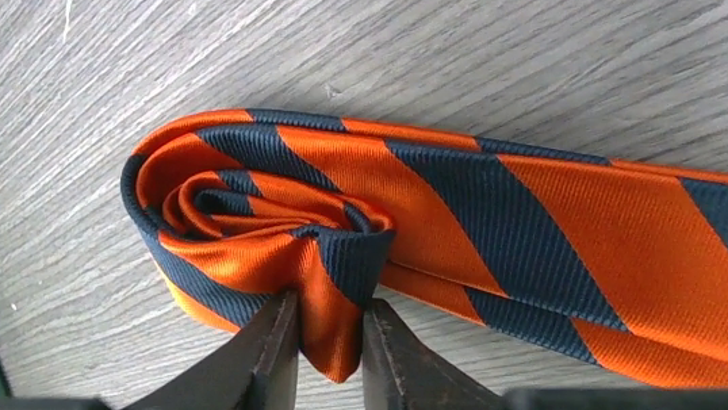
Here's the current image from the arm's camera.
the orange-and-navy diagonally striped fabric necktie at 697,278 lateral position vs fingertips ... right 3 inches
